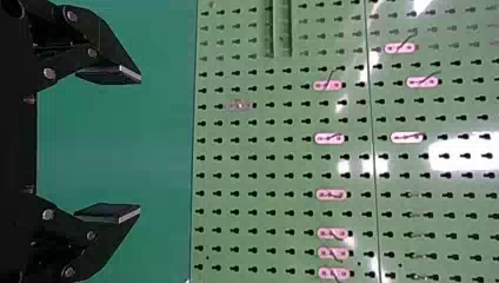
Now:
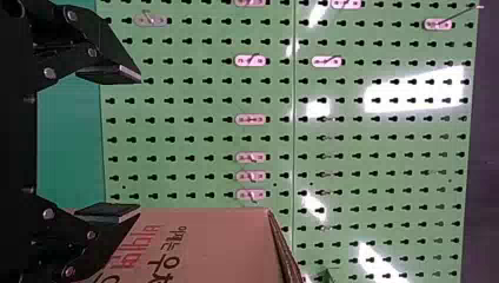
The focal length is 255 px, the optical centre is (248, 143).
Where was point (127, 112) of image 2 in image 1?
[215, 186]
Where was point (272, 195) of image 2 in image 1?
[356, 275]
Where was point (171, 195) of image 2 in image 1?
[251, 268]
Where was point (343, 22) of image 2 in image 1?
[420, 100]
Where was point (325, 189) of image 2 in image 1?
[417, 272]
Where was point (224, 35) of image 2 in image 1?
[304, 116]
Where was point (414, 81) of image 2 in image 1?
out of view
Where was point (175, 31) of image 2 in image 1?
[260, 114]
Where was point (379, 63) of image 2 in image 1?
[465, 136]
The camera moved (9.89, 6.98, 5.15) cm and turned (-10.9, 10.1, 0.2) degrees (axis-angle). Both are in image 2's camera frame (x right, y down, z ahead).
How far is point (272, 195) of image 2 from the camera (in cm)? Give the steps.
In image 1: (356, 275)
Lens distortion: small
With the camera's turn undone = (356, 275) rotated by (10.9, -10.1, -0.2) degrees = (301, 213)
Parallax in x = 301 - 272 = 29 px
Pixels from centre = 301 - 248 = 53 px
Depth = (focal length * move right - pixels from centre * move ahead) / parallax = (255 * 9.89 - 53 * 5.15) / 29 = (2521.95 - 272.95) / 29 = 2249 / 29 = 77.6 cm
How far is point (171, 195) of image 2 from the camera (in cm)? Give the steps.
In image 1: (251, 268)
Lens distortion: small
With the camera's turn undone = (251, 268) rotated by (10.9, -10.1, -0.2) degrees = (207, 214)
Parallax in x = 207 - 171 = 36 px
Pixels from centre = 207 - 248 = -41 px
Depth = (focal length * move right - pixels from centre * move ahead) / parallax = (255 * 9.89 - (-41) * 5.15) / 36 = (2521.95 - (-211.15)) / 36 = 2733.1 / 36 = 75.9 cm
